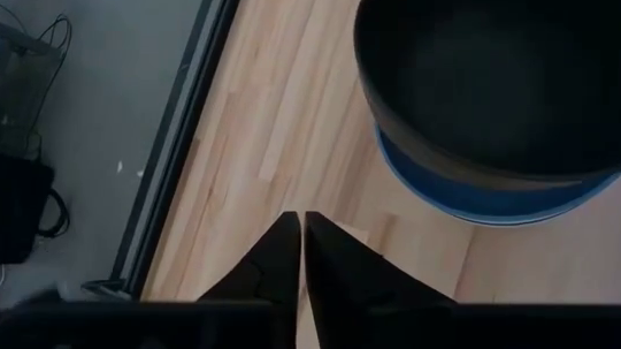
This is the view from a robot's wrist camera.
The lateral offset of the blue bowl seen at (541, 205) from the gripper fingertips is 146 mm to the right.
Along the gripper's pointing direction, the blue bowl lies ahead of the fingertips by 99 mm.
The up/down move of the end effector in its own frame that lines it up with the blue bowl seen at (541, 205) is 38 mm down.
